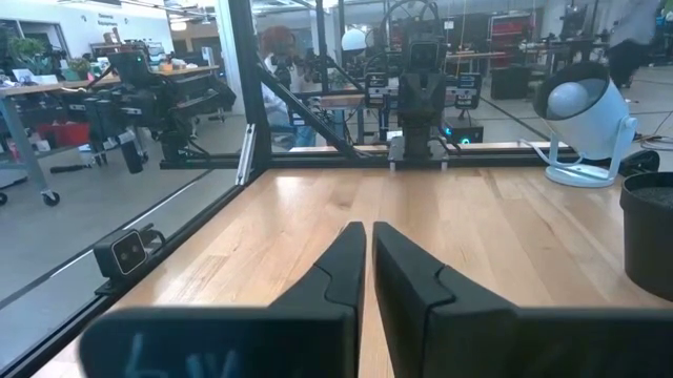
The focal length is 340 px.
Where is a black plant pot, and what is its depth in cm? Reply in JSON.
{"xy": [646, 203], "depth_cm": 31.4}
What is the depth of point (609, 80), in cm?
52.5
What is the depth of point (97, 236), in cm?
208.8
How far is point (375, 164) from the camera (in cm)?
76.3
